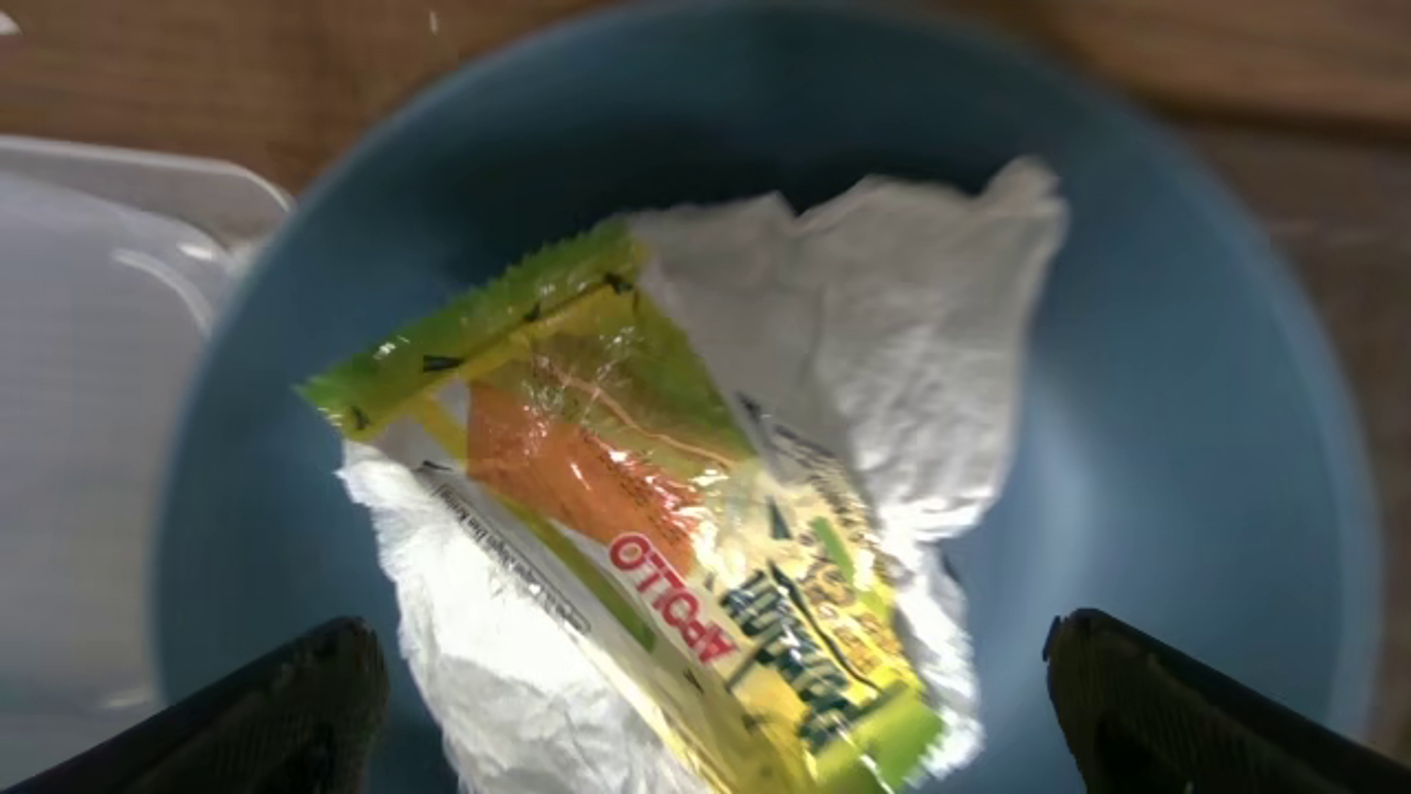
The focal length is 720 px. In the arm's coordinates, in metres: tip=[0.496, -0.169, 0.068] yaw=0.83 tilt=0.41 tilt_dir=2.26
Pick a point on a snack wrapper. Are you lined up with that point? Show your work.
Snack wrapper: at (644, 477)
Spot straight below the gripper: (693, 569)
Offset right in the picture ≈ -0.008 m
Offset up in the picture ≈ 0.018 m
Picture right, in the arm's axes = (cos(yaw), sin(yaw)) = (cos(0.83), sin(0.83)) = (0.675, 0.738)
Picture up, in the arm's axes = (-sin(yaw), cos(yaw)) = (-0.738, 0.675)
Move = offset right × picture right + offset up × picture up = -0.008 × (0.675, 0.738) + 0.018 × (-0.738, 0.675) = (-0.019, 0.006) m
New position = tip + move = (0.496, -0.169) + (-0.019, 0.006) = (0.477, -0.163) m
Distance to move = √((-0.019)² + 0.006²) = 0.01992 m
Lined up (within 0.02 m)? 0.01992 < 0.02, so yes
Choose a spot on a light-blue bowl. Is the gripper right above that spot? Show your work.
Light-blue bowl: at (1182, 517)
Spot straight below the gripper: (693, 569)
Offset right in the picture ≈ 0.096 m
Offset up in the picture ≈ 0.009 m
Picture right, in the arm's axes = (cos(yaw), sin(yaw)) = (cos(0.83), sin(0.83)) = (0.675, 0.738)
Picture up, in the arm's axes = (-sin(yaw), cos(yaw)) = (-0.738, 0.675)
Move = offset right × picture right + offset up × picture up = 0.096 × (0.675, 0.738) + 0.009 × (-0.738, 0.675) = (0.058, 0.077) m
New position = tip + move = (0.496, -0.169) + (0.058, 0.077) = (0.554, -0.092) m
Distance to move = √(0.058² + 0.077²) = 0.096 m
Lined up (within 0.02 m)? 0.096 ≥ 0.02, so no
